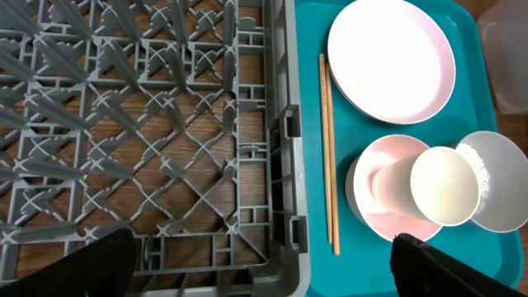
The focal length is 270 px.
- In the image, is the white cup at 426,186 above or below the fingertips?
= Above
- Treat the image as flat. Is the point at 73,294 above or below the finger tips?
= Below
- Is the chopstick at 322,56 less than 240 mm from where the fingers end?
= No
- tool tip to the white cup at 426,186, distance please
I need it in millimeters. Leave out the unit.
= 221
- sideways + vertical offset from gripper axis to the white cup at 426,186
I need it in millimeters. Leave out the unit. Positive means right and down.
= (154, 71)
